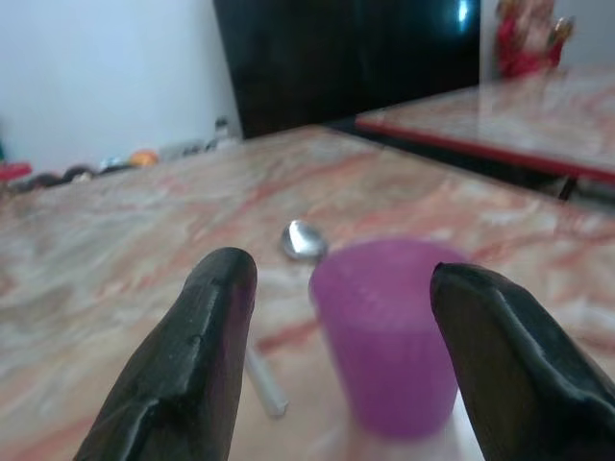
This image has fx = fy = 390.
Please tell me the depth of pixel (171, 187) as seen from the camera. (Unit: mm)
701 millimeters
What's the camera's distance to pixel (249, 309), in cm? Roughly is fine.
10 centimeters
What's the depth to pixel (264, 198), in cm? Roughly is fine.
56 centimeters
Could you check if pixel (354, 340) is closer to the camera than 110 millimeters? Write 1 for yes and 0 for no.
0
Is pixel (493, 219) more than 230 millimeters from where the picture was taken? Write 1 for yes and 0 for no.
1
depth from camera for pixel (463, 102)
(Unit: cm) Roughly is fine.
98 centimeters
